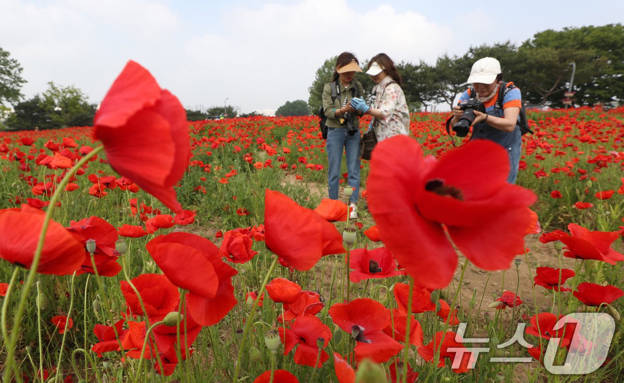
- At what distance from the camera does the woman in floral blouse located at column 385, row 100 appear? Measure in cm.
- about 368.3 centimetres
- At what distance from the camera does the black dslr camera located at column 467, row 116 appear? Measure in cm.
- about 275.0 centimetres
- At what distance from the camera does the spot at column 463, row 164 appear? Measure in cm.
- about 88.2 centimetres
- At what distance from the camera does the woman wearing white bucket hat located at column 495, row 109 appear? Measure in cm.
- about 292.8 centimetres
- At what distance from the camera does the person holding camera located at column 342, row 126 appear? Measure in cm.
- about 395.4 centimetres
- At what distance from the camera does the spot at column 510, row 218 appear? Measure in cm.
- about 85.9 centimetres
